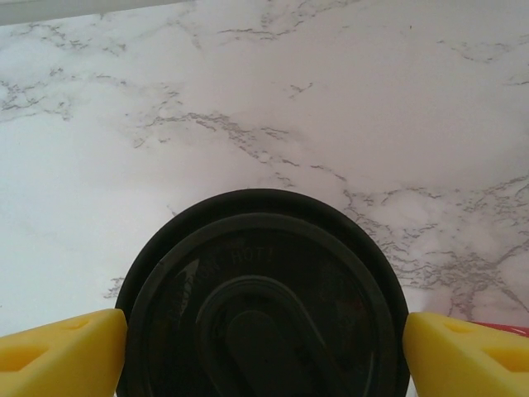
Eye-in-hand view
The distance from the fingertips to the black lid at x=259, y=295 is 0.014 metres.
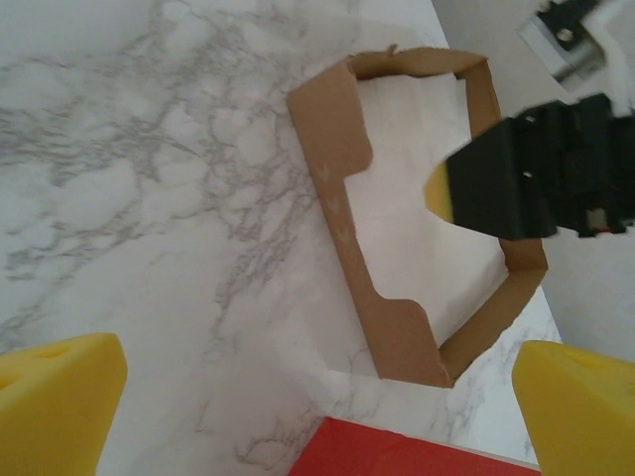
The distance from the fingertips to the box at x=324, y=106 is 0.171 metres.
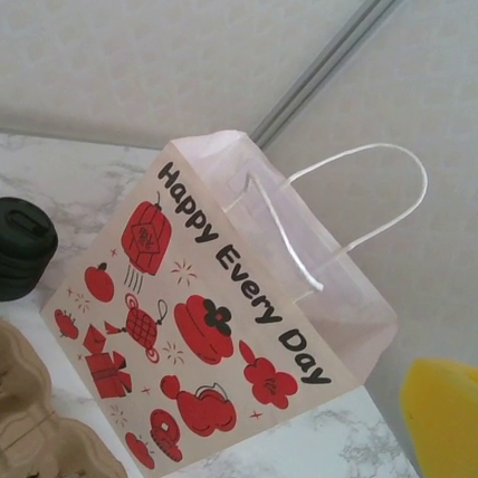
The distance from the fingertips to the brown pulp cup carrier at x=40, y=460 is 0.327 metres.
